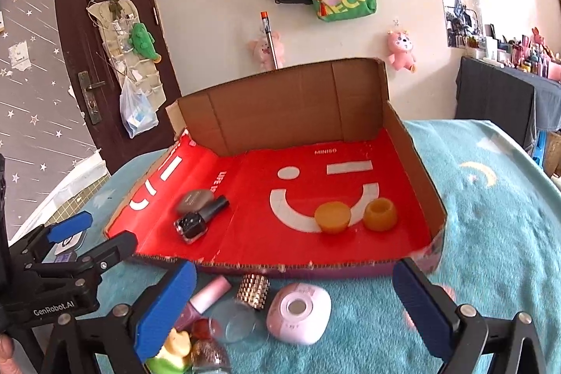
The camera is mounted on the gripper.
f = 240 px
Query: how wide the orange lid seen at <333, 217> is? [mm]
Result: approx. 36 mm
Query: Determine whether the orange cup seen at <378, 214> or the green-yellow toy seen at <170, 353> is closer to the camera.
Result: the green-yellow toy
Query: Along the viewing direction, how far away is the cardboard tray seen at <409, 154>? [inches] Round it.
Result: approx. 9 in
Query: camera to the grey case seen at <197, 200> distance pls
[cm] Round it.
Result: approx. 31 cm
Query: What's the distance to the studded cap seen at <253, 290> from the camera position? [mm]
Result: approx. 184 mm
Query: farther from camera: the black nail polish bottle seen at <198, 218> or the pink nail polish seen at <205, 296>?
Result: the black nail polish bottle
